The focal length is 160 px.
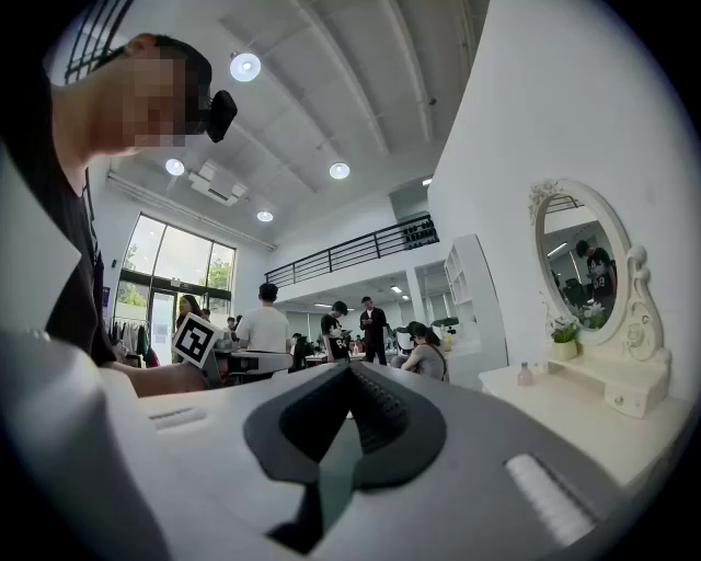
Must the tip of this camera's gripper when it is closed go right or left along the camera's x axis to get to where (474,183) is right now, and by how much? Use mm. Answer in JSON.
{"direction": "right", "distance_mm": 1098}

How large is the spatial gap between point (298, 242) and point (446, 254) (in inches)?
203.75

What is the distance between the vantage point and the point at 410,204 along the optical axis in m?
5.676

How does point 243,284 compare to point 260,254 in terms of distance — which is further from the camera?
point 260,254

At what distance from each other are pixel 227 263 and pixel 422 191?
7732 mm

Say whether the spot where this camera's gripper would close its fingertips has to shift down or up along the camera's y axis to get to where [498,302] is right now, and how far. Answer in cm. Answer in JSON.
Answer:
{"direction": "down", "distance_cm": 16.8}

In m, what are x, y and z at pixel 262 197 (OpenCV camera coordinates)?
(-3.284, -3.095, 5.386)

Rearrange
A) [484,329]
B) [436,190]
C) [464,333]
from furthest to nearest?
[436,190] > [464,333] > [484,329]

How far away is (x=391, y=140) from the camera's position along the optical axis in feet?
14.293

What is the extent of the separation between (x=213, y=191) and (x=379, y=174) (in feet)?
16.812

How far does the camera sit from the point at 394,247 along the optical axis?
4.469m

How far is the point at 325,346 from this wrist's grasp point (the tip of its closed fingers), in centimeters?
230.2

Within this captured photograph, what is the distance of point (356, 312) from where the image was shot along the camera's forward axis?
6.511 metres

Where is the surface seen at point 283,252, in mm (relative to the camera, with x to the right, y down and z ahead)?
(-2795, -1156, 6572)

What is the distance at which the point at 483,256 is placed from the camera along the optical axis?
1403 millimetres

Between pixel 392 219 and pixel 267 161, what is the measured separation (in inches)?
171.15

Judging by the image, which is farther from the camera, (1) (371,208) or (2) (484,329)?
(1) (371,208)

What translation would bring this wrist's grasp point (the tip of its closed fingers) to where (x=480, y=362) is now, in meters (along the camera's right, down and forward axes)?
(1.260, 0.736, 1.134)

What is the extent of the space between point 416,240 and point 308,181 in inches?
166.55

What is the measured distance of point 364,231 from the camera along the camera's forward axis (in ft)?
16.624

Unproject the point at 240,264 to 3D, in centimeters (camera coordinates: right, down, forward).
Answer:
(-425.5, -60.3, 571.1)

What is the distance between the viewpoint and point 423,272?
15.832ft

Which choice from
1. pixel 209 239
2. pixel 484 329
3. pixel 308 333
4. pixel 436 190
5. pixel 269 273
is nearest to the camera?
pixel 484 329

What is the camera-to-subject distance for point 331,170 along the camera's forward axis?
13.081 feet

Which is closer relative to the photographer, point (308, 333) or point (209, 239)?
point (209, 239)

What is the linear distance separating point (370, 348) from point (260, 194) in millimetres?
6237

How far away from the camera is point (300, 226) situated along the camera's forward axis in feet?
20.292
